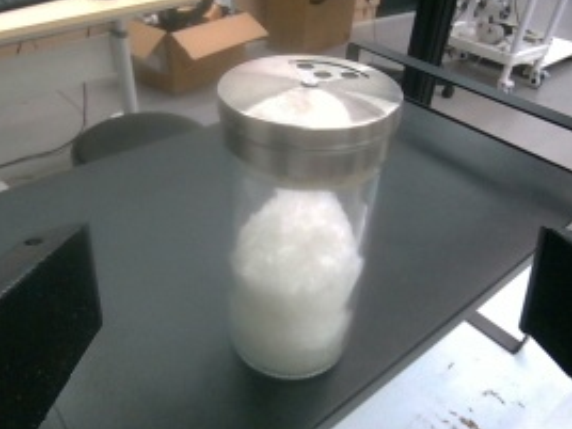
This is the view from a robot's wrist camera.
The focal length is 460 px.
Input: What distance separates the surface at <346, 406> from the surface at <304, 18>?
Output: 269.2 cm
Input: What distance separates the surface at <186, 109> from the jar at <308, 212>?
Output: 215.7 cm
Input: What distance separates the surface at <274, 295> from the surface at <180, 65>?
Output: 225.0 cm
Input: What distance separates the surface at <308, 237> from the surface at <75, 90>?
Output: 251.2 cm
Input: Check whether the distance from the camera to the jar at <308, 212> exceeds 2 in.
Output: yes
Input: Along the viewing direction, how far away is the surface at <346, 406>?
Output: 16.2 cm
